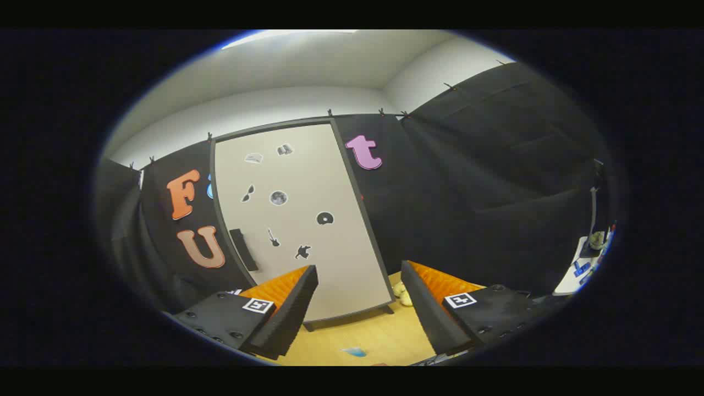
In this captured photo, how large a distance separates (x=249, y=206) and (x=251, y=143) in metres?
0.210

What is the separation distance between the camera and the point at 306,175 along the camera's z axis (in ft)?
1.547

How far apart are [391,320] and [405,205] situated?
0.816 meters

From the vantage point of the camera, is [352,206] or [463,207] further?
[463,207]

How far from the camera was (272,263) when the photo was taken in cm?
42.5

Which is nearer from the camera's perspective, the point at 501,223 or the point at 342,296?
the point at 342,296

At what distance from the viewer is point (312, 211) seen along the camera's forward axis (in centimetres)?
46.9

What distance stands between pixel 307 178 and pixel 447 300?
1.506ft

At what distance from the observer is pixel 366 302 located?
49.7 cm

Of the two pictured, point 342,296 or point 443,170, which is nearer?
point 342,296

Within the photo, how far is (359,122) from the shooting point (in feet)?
3.739

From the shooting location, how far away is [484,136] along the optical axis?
0.785 meters

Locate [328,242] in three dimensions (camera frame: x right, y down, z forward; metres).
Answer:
(-0.076, 0.117, 0.474)

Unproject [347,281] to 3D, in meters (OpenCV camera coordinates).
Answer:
(-0.026, 0.255, 0.483)

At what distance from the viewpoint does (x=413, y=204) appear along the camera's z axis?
1170mm

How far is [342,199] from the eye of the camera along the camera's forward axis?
495 mm

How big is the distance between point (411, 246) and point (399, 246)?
94 millimetres
